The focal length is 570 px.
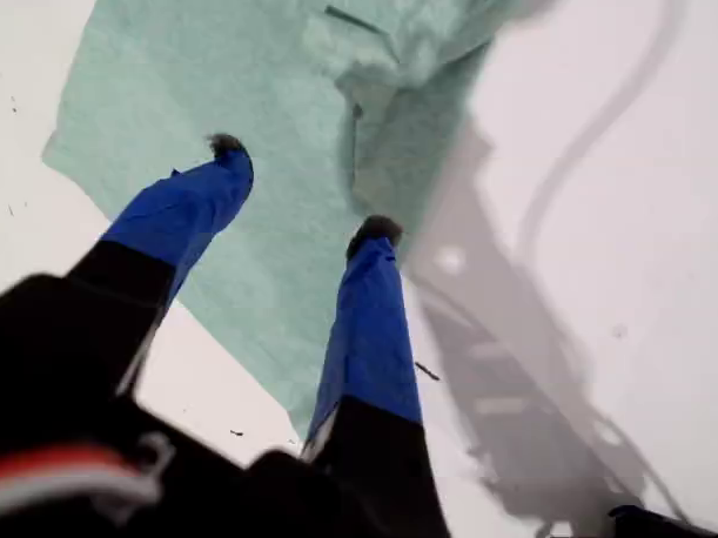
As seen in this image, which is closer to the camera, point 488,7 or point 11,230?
point 488,7

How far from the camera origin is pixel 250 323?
0.362 meters

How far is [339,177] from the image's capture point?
0.303m

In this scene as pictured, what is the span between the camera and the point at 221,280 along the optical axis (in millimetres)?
362

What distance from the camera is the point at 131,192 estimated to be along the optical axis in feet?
1.211

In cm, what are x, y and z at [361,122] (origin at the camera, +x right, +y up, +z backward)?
(0.1, 7.3, -28.9)

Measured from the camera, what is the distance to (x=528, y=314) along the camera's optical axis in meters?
0.284

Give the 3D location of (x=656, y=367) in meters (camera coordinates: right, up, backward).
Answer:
(0.135, -0.045, -0.267)

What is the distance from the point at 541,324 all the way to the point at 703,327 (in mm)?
67

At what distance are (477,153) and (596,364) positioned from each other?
11.5 cm

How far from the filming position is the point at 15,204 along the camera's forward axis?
42.2 cm

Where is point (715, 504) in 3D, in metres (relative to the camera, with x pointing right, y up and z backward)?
(0.167, -0.111, -0.275)

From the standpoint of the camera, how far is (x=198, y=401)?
0.403 metres

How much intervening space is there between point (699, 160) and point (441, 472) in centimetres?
20.6

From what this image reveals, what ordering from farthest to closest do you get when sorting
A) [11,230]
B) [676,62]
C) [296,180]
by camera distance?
[11,230] > [296,180] > [676,62]

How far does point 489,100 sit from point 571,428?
0.543 feet

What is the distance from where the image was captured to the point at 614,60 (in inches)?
9.32

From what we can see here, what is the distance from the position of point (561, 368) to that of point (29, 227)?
1.234 feet

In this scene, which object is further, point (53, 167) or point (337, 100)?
point (53, 167)

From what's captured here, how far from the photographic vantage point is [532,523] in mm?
312

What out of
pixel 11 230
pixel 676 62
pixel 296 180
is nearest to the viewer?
pixel 676 62

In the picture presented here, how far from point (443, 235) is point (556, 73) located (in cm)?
8.9
